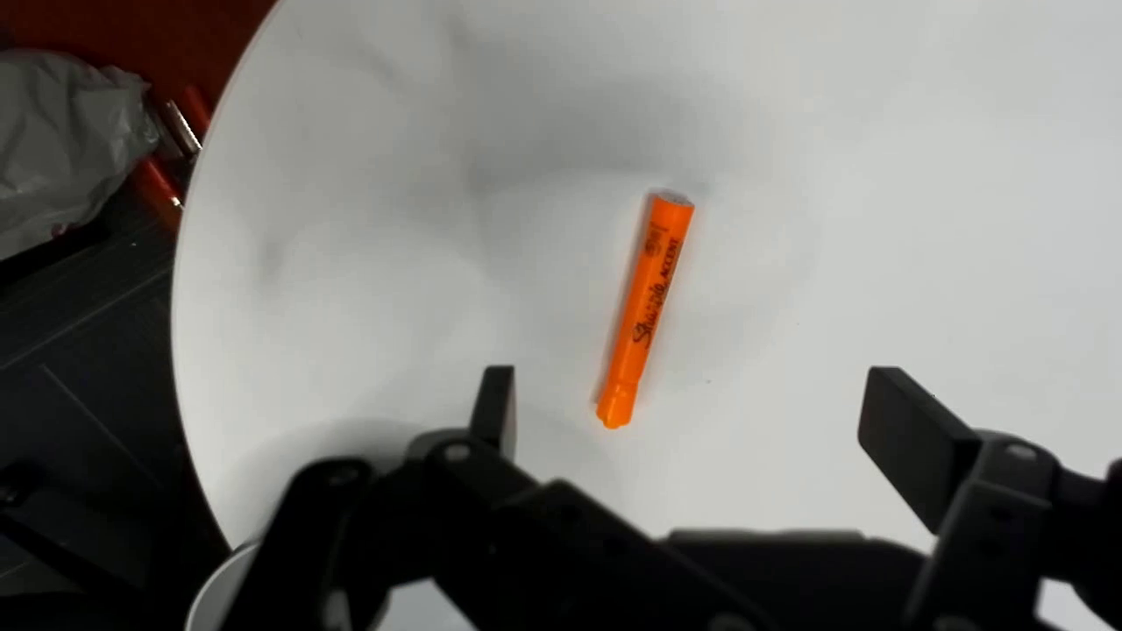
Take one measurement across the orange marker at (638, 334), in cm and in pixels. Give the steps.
Real size ~ 11.5 cm
Edge pixels: (614, 428), (675, 196)
Size in the image = sqrt((675 - 614)**2 + (428 - 196)**2) = 240 px
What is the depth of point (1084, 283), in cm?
31.5
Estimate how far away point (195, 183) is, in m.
0.281
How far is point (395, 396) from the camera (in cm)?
32.9
